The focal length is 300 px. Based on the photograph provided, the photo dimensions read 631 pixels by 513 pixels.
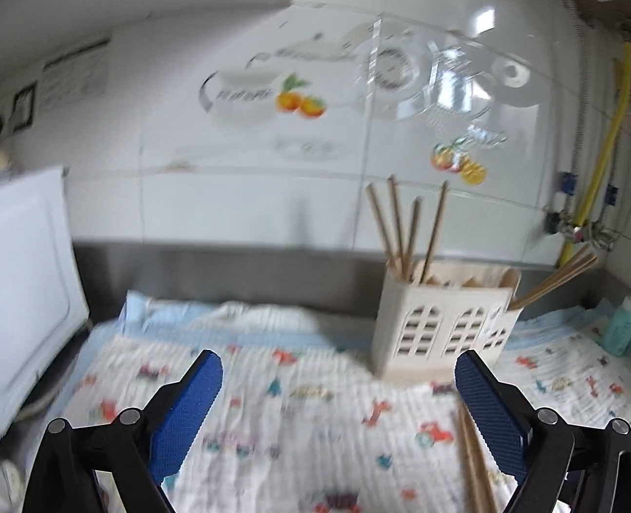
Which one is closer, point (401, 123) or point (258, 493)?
point (258, 493)

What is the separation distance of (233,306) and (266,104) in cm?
28.4

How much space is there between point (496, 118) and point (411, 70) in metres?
0.16

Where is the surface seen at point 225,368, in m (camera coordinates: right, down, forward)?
(-0.116, 0.139, 0.348)

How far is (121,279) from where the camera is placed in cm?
42.6

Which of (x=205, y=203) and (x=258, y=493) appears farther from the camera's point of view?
(x=205, y=203)

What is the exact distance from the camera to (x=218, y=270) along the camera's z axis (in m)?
0.43

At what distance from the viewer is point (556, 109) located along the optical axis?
359mm

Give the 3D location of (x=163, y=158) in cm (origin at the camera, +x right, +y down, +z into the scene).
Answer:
(-22.3, -14.3, 38.0)

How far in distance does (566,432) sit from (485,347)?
339 mm

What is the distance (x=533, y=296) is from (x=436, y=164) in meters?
0.23

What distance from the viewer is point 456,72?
0.35 meters

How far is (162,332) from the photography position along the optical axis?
0.39m

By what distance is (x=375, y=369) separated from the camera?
1.179 feet

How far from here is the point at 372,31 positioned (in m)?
0.33

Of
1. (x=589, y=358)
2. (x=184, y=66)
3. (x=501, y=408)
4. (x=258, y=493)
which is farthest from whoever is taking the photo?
(x=589, y=358)

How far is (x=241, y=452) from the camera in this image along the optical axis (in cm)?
24.0

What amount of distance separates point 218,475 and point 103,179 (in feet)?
1.45

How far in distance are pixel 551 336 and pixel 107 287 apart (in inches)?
32.44

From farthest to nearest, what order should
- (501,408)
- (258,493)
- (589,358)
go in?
(589,358), (258,493), (501,408)

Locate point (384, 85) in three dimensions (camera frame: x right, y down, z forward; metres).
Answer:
(0.090, -0.236, 0.358)

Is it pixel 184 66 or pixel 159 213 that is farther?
pixel 159 213

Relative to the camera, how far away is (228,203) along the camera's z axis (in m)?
0.41
